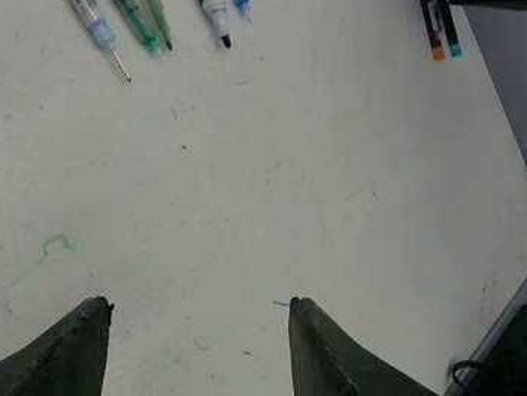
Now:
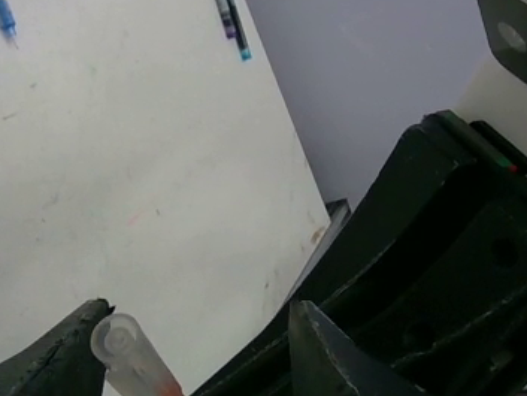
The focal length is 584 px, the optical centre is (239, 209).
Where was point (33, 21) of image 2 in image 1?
[263, 1]
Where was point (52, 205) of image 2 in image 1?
[276, 170]
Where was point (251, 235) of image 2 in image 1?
[466, 234]
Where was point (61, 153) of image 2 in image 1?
[285, 122]
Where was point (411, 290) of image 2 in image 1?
moved
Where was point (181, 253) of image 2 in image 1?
[395, 238]
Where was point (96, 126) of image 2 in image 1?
[316, 102]
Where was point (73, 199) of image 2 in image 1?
[295, 167]
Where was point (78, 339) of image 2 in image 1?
on the gripper
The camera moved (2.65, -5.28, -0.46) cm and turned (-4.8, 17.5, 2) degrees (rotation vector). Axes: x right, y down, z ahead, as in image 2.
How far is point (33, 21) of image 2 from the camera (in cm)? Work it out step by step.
Same point in image 1: (263, 1)
Lens distortion: small
With the camera's turn undone = (263, 1) rotated by (4.8, -17.5, -2) degrees = (70, -63)
Disparity in y = -63 − 21 = -84 px
Pixels from centre = -63 − 209 = -272 px
Depth = (focal length × move down − pixels from centre × move ahead) ÷ disparity = (584 × (-5.28) − (-272) × (-0.46)) ÷ (-84) = (-3083.52 − 125.12) ÷ (-84) = -3208.64 ÷ (-84) = 38.2 cm
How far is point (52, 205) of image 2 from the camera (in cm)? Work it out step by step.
Same point in image 1: (276, 170)
Lens distortion: small
With the camera's turn undone = (276, 170) rotated by (4.8, -17.5, -2) degrees = (92, 120)
Disparity in y = 120 − 205 = -85 px
Pixels from centre = 120 − 209 = -89 px
Depth = (focal length × move down − pixels from centre × move ahead) ÷ disparity = (584 × (-5.28) − (-89) × (-0.46)) ÷ (-85) = (-3083.52 − 40.94) ÷ (-85) = -3124.46 ÷ (-85) = 36.8 cm
